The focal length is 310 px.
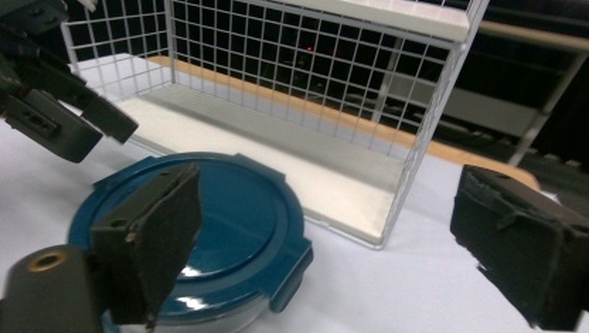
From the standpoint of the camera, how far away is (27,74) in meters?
0.217

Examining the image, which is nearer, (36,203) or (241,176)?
(241,176)

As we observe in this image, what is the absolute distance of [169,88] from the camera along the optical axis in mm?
497

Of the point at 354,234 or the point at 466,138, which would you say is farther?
the point at 466,138

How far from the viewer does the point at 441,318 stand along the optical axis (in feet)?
0.800

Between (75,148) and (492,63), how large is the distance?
1.966 meters

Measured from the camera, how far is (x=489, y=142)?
6.447ft

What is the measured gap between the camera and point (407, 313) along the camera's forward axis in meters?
0.243

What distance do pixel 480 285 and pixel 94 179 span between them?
0.390 metres

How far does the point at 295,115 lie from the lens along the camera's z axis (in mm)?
518

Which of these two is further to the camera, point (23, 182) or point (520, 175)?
point (520, 175)

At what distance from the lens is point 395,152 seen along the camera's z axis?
43.5 cm

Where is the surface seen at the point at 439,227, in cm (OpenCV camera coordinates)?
(15.7, 6.6, 33.2)

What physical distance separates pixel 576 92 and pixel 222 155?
7.552 ft

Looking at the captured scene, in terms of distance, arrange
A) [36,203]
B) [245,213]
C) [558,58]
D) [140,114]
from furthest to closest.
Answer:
1. [558,58]
2. [140,114]
3. [36,203]
4. [245,213]

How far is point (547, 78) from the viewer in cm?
157.2

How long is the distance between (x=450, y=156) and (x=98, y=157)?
50.4 centimetres

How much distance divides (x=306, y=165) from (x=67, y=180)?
0.253m

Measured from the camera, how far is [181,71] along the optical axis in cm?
58.9

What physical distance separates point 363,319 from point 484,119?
5.570 ft

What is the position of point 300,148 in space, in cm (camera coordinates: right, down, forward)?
(0.8, -2.4, 40.1)

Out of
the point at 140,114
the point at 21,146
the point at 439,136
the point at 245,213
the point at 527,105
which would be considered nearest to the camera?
the point at 245,213

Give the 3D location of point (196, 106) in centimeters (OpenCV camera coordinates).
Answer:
(-14.6, -8.8, 45.6)
